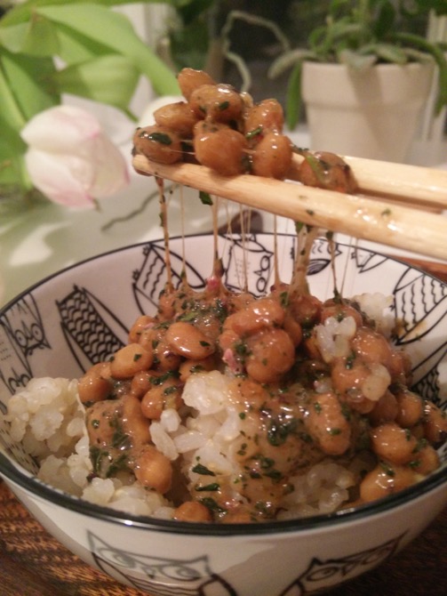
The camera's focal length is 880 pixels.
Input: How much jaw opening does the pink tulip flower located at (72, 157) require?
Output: 0.046 meters
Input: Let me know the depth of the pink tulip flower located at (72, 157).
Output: 0.456 meters
